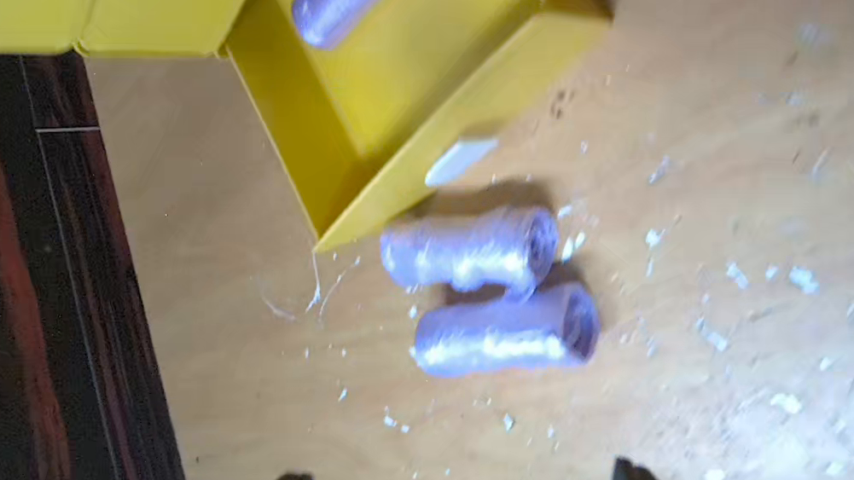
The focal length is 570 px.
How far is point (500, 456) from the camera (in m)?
0.337
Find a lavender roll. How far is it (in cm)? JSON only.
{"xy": [543, 332], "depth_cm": 27.0}
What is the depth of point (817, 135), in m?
0.219
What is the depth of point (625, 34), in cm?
26.2
